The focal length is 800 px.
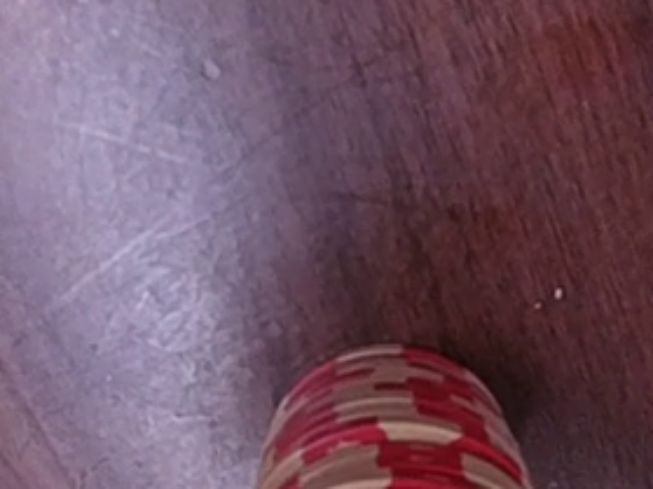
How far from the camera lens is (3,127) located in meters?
0.121

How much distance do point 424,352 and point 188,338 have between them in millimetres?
38

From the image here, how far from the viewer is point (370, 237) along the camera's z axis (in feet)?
0.396

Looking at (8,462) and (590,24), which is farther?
(8,462)

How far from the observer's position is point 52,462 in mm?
134

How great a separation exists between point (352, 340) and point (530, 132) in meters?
0.042

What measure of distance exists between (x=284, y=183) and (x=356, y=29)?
26 millimetres

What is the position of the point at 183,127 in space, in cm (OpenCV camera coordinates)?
(-2.2, -1.8, 11.9)

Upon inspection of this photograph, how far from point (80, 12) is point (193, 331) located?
53 millimetres

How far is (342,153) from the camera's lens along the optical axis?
0.388 feet

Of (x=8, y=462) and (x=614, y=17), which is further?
(x=8, y=462)

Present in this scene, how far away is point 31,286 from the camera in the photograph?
12.7 centimetres

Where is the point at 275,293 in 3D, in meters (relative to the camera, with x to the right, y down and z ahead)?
(-0.008, 0.008, 0.124)

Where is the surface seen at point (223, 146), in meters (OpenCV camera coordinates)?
(-0.016, -0.015, 0.119)

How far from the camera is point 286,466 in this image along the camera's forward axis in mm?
98

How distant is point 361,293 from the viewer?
0.403ft

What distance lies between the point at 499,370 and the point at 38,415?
0.079m

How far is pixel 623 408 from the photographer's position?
0.124 meters

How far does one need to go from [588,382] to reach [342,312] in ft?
0.136

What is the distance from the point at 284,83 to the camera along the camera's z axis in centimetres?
11.7
